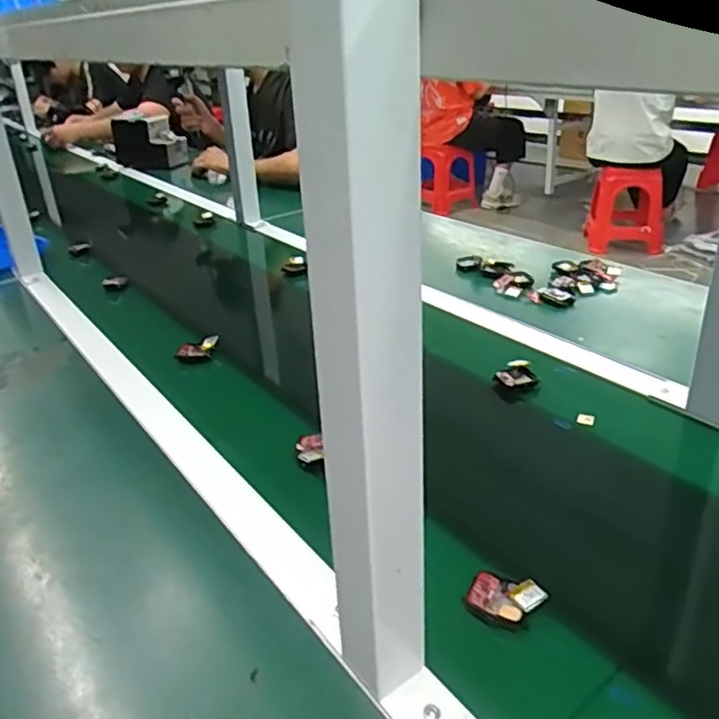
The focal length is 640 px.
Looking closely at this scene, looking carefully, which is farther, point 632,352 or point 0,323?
point 0,323

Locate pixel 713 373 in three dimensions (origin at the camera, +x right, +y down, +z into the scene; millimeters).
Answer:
(342, 13, 620)

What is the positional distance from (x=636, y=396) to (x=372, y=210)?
0.521 m

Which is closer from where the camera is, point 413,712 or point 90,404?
point 413,712

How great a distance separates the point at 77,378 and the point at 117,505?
250 millimetres

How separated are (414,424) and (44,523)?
1.303ft

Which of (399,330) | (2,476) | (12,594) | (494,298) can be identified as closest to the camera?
(399,330)

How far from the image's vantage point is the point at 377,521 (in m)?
0.347

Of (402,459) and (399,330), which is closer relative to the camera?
(399,330)

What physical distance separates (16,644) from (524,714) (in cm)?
34.8

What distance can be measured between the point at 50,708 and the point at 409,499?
27.3 cm

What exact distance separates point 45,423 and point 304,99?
1.846ft

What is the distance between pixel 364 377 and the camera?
0.991 feet

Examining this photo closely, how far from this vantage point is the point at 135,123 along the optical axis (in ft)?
5.518

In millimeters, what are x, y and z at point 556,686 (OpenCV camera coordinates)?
(126, 208, 425)

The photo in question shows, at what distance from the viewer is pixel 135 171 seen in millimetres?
1755

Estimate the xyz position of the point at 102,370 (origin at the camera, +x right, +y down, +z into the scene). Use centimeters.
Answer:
(-32.4, 1.3, 80.6)

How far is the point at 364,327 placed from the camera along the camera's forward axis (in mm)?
291

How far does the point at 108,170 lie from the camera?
1718 mm

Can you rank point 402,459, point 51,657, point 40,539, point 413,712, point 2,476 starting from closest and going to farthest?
point 402,459, point 413,712, point 51,657, point 40,539, point 2,476

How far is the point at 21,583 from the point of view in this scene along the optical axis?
0.508 m

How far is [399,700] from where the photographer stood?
16.10 inches

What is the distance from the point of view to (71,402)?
0.717 m
